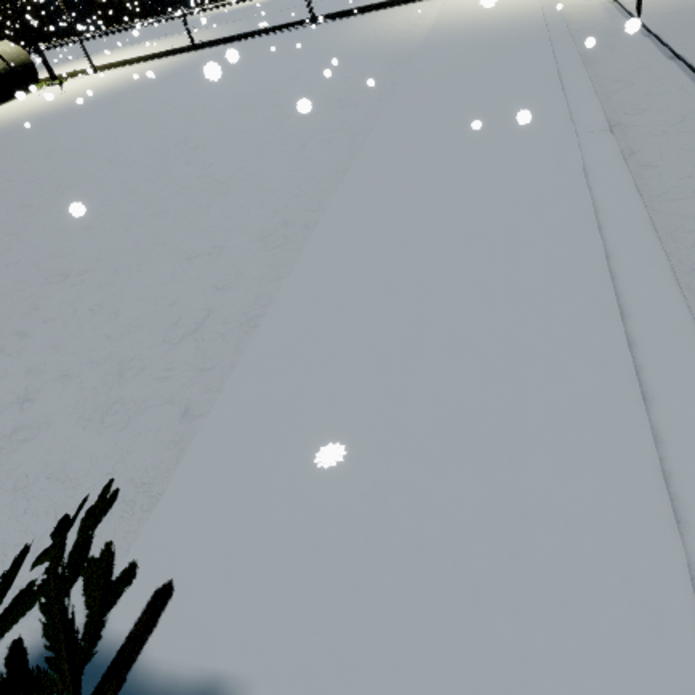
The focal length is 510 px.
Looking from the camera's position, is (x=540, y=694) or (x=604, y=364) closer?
(x=540, y=694)

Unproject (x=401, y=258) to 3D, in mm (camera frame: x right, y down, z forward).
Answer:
(445, -737, 4095)

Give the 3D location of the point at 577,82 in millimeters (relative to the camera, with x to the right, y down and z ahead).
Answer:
(2971, -3417, 6065)

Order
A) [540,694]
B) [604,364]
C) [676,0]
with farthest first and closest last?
[676,0] → [604,364] → [540,694]

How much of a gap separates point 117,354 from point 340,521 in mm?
2695

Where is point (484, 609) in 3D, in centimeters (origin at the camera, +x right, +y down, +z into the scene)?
(54, 100, 211)

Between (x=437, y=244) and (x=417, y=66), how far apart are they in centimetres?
633

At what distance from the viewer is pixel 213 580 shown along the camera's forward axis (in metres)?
2.52

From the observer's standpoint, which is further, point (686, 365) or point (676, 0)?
point (676, 0)

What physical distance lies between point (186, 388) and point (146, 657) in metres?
1.79

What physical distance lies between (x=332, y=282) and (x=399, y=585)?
238 cm

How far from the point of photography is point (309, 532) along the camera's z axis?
2565 mm

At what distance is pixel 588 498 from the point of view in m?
2.29

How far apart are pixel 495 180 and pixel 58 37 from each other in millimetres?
56177

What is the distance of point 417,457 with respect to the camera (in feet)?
8.84

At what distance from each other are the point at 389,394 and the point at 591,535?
1259 millimetres

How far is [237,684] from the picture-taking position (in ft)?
7.17

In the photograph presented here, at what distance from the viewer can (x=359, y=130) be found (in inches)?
285

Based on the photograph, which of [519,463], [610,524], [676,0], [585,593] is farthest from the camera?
[676,0]

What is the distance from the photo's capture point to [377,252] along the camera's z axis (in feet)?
14.0

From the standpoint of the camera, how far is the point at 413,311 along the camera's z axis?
357 centimetres

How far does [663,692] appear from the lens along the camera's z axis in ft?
5.84

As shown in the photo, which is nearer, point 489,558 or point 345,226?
point 489,558
